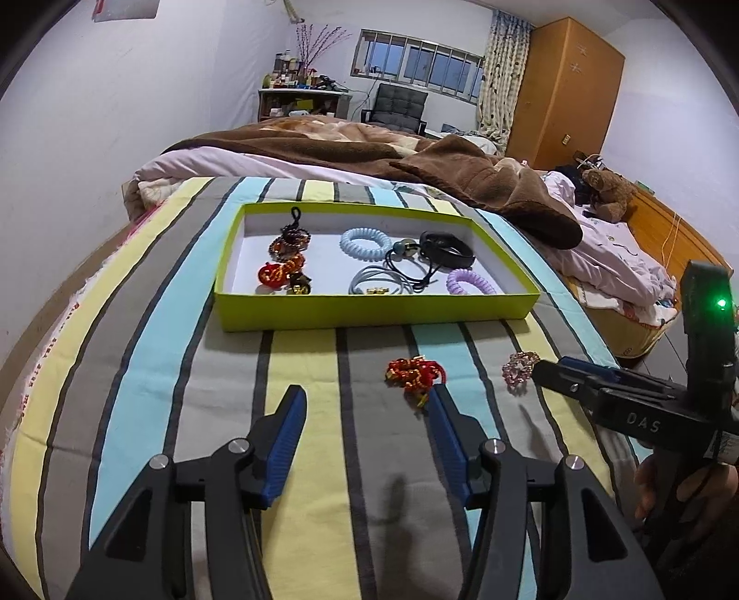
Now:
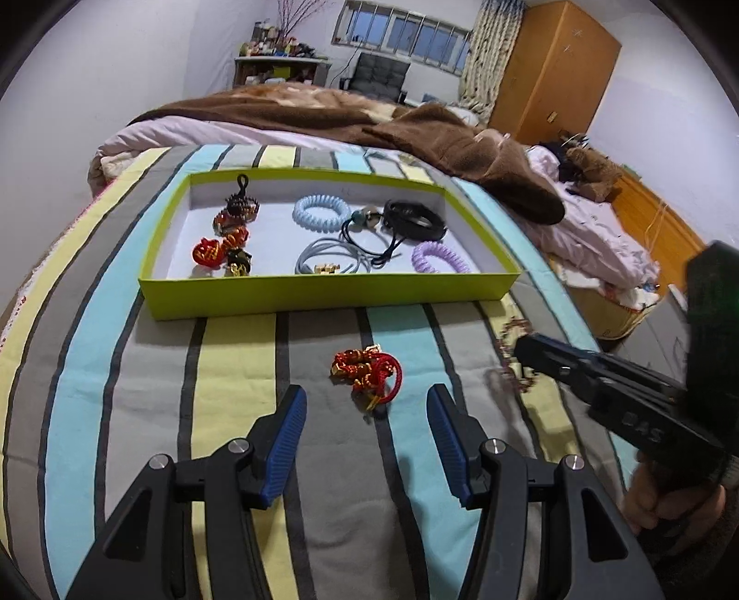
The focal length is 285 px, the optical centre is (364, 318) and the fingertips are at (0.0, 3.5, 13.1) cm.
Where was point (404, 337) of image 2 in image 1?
[444, 349]
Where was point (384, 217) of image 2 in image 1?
[420, 247]
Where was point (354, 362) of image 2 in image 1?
[405, 368]
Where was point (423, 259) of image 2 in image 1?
[456, 284]
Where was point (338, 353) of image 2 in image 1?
[392, 361]
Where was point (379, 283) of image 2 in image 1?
[421, 303]
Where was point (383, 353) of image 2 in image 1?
[429, 361]
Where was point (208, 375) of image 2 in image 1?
[278, 378]
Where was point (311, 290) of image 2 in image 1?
[365, 308]
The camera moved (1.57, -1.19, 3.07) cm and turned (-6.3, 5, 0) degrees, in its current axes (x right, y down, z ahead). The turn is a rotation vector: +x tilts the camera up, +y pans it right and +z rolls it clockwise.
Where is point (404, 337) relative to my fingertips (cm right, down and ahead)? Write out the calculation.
Same point in image 1: (444, 349)
Lens distortion: too large to triangulate
Depth ≈ 18.4 cm
Right of the camera = (x − centre x) × depth ÷ focal length = (404 − 364) × 18.4 ÷ 285 = 2.6 cm
Down from the camera = (y − centre y) × depth ÷ focal length = (337 − 318) × 18.4 ÷ 285 = 1.2 cm
Offset = (right, down, depth) − fingertips = (2.6, 1.2, 18.4) − (0.0, 3.5, 13.1) = (2.6, -2.3, 5.3) cm
Is that point where the fingertips would close? no
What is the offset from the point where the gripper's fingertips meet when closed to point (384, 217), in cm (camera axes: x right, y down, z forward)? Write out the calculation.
Same point in image 1: (420, 247)
Lens distortion: too large to triangulate
Depth ≈ 25.6 cm
Right of the camera ≈ 1.8 cm
Down from the camera ≈ -9.5 cm
Offset = (right, down, depth) − fingertips = (1.8, -9.5, 25.6) − (0.0, 3.5, 13.1) = (1.8, -13.0, 12.5) cm
Is that point where the fingertips would close? no
